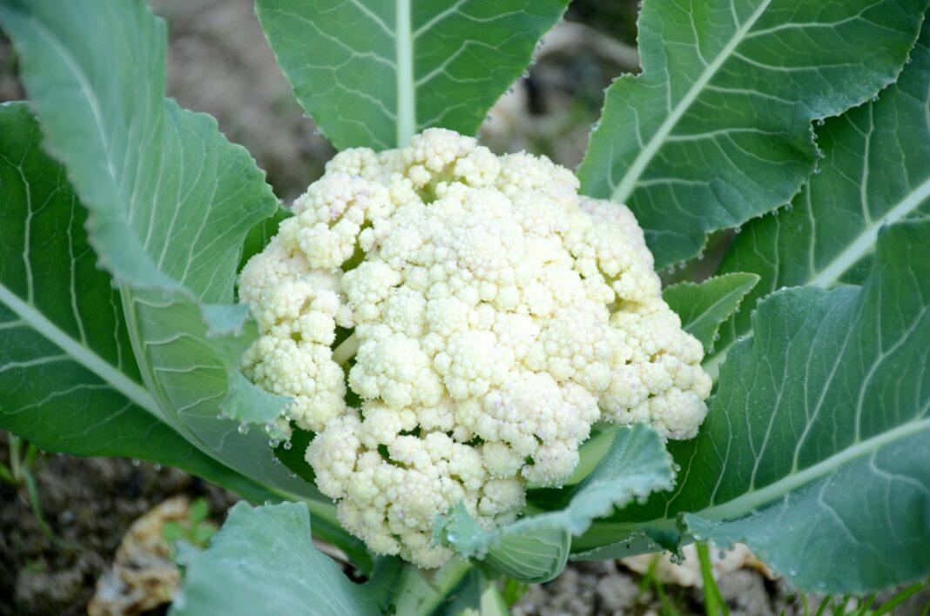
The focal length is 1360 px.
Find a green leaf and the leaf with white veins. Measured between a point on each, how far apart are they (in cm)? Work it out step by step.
Green leaf: at (558, 529), depth ~ 44.9 cm
Leaf with white veins: at (708, 303), depth ~ 56.2 cm
Difference across the image ~ 10.2 cm
Depth difference = 56.2 - 44.9 = 11.3 cm
Straight-line distance = sqrt(difference across the image**2 + depth difference**2) = sqrt(10.2**2 + 11.3**2) = 15.2 cm
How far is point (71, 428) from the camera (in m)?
0.56
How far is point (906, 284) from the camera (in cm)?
47.0
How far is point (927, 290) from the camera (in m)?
0.47
